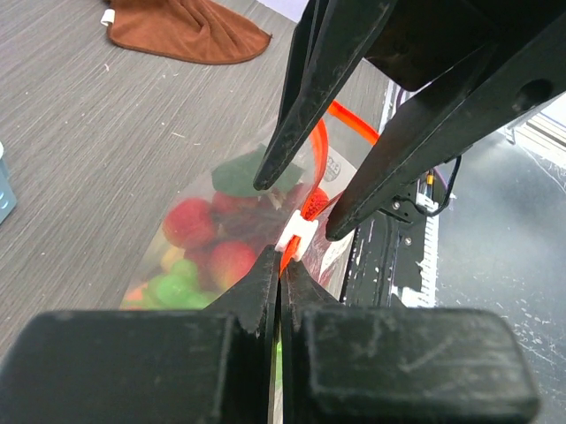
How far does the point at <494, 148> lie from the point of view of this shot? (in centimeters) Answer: The camera is separated from the point at <494, 148> by 70.1 cm.
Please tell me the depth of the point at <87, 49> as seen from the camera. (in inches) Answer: Looking through the camera, the point at <87, 49> is about 18.2 in away.
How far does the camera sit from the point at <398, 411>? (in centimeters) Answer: The distance from the camera to the point at <398, 411> is 2.9 cm.
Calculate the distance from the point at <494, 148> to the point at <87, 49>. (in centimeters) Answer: The distance from the point at <494, 148> to the point at <87, 49> is 74.1 cm.
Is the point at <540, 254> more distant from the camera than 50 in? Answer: nope
